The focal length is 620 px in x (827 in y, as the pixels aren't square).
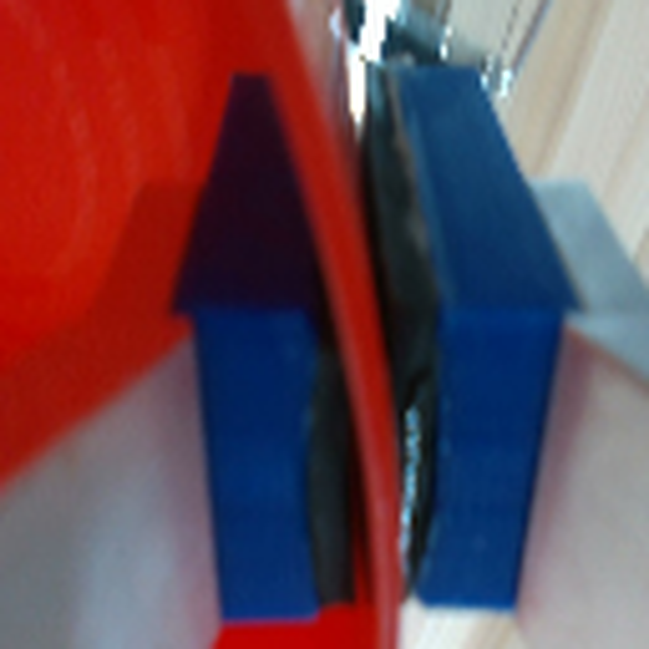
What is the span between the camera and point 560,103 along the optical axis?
1.005 feet

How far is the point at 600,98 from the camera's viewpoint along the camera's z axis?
0.31 meters

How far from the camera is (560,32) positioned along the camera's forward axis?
29.3 cm

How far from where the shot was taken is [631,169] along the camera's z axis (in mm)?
326

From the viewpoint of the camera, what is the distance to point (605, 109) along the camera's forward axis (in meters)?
0.31

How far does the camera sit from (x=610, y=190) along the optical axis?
0.33 metres

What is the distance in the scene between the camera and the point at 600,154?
32.0 cm

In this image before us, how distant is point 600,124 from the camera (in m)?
0.31

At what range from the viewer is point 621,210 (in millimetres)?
335

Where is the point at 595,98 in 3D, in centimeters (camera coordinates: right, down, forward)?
(13.2, -8.2, 30.8)
